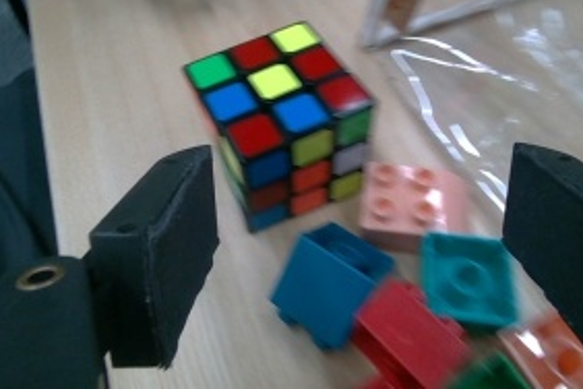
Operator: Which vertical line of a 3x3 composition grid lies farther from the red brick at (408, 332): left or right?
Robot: Left
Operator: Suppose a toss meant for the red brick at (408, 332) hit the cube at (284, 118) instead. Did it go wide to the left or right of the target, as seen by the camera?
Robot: Left
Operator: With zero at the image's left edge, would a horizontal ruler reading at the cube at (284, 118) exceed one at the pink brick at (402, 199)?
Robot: No
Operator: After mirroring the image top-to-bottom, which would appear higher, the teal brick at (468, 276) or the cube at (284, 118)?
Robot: The teal brick
